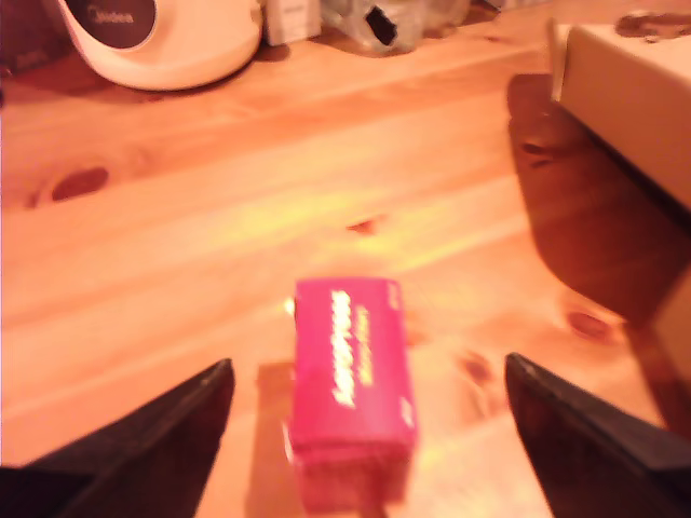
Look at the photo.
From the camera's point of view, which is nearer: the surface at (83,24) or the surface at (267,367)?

surface at (267,367)

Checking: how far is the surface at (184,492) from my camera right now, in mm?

100

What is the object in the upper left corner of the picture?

It is a rounded white appliance with a dark panel bearing the word Midea.

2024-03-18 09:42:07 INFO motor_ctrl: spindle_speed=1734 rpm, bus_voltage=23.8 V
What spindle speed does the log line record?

The recorded spindle speed is 1734 rpm.

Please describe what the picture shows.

A small pinkish-red box stands on a wooden surface between two dark gripper fingers, with a white appliance and other items in the background.

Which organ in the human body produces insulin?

The pancreas.

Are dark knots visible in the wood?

Yes, several are visible.

